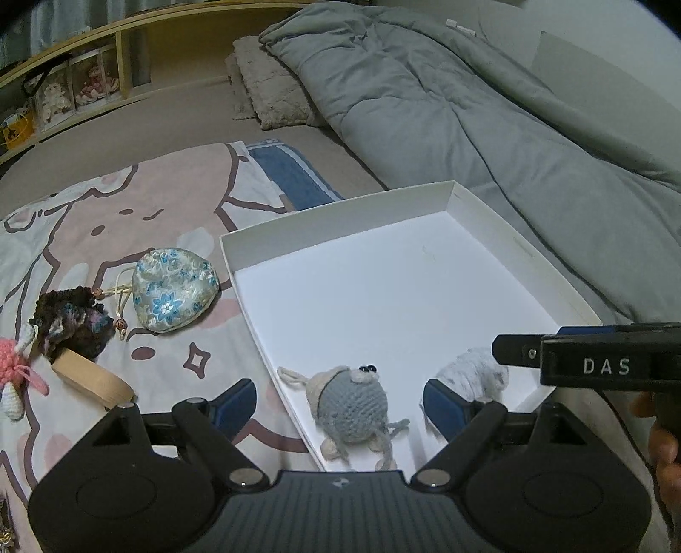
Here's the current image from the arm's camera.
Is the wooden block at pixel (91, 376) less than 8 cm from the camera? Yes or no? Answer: no
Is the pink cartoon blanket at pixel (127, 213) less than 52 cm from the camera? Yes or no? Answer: yes
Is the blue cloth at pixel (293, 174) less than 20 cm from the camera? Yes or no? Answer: no
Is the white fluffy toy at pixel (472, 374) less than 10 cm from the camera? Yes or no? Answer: no
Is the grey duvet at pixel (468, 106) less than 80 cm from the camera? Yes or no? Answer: yes
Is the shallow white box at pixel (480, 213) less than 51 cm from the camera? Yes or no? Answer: yes
